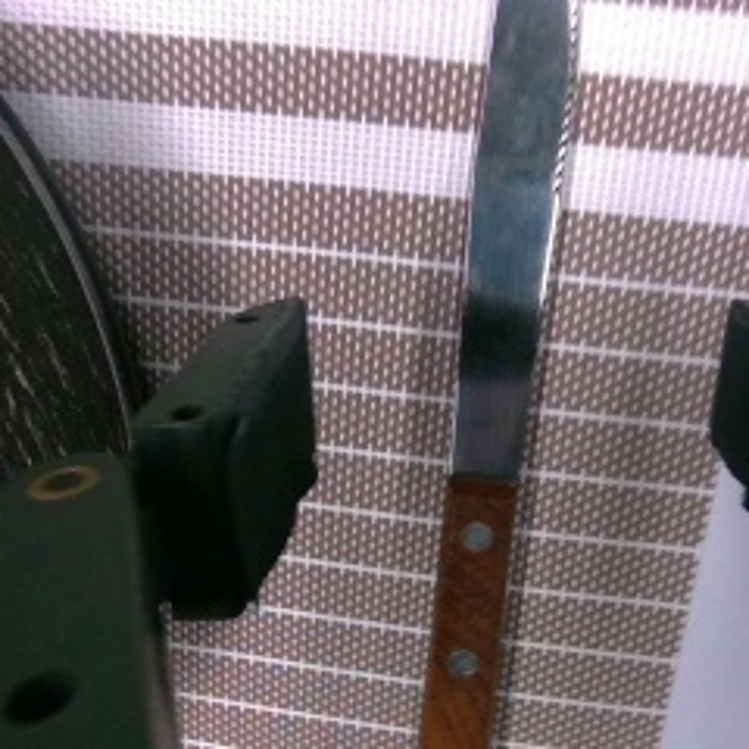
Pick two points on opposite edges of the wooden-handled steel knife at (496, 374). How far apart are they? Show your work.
Actual size ≈ 1.4 cm
Endpoints: (460, 371), (535, 378)
Size in pixels = √((535 − 460)² + (378 − 371)²) = 75 px
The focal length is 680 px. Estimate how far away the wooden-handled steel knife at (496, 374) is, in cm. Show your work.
Depth = focal length × actual size ÷ size in pixels = 680 × 1.4 ÷ 75 = 12.7 cm
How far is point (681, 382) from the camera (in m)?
0.126
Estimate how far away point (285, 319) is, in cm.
9.2
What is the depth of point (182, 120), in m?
0.121
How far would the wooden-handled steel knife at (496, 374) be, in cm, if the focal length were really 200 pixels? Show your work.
Depth = focal length × actual size ÷ size in pixels = 200 × 1.4 ÷ 75 = 3.7 cm
